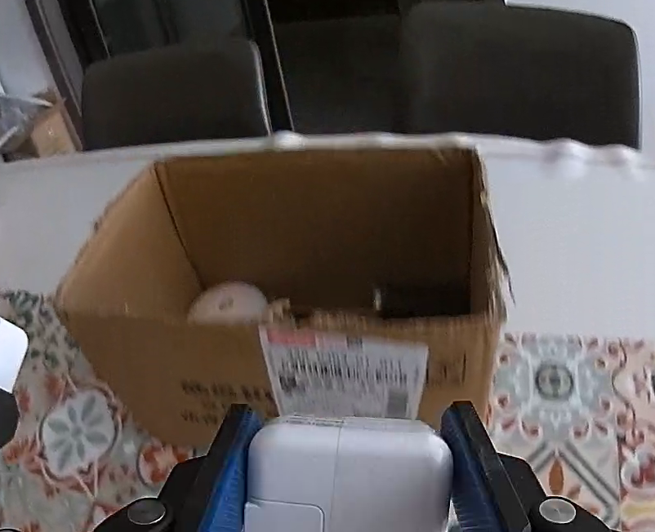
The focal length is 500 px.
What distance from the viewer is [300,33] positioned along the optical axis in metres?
3.153

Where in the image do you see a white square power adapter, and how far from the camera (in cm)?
(347,513), 8.9 cm

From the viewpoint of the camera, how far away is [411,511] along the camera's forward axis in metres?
0.089

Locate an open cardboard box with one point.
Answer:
[301, 313]

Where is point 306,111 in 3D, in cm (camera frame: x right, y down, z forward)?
(-10.0, -71.5, 225.4)

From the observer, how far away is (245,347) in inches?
8.99

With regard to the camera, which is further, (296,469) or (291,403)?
(291,403)

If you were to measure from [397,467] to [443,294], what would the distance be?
0.929 ft

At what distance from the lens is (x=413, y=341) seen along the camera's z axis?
0.204 meters

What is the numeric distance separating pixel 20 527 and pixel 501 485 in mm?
397

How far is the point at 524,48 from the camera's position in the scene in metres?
0.655

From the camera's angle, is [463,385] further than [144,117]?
No

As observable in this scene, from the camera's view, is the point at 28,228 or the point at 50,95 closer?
the point at 28,228

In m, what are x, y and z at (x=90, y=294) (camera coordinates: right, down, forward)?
(-0.145, 0.016, 0.282)

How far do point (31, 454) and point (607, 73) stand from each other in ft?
2.764

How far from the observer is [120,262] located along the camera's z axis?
1.037 ft

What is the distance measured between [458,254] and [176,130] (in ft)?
1.785

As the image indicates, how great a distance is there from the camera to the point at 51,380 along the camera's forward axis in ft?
1.355

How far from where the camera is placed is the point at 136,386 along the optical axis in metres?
0.284
